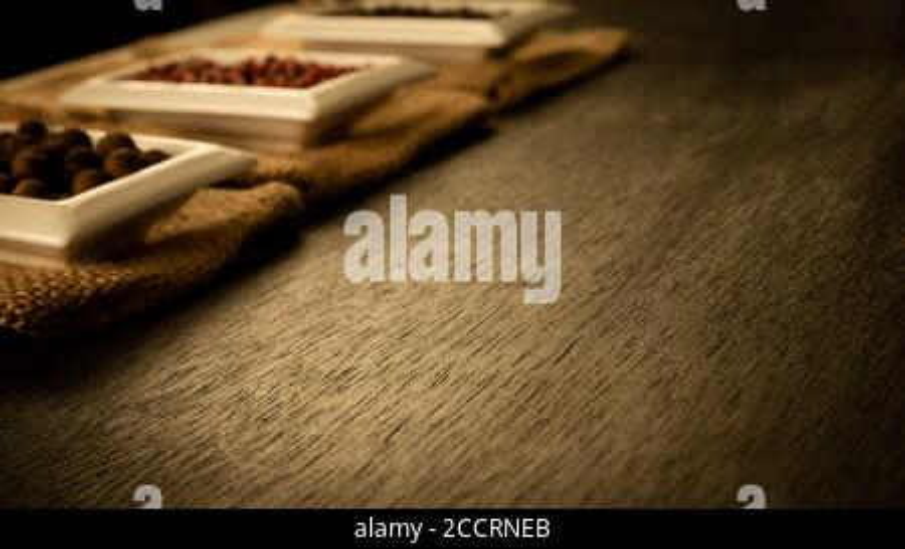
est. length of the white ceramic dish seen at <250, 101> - 4 inches
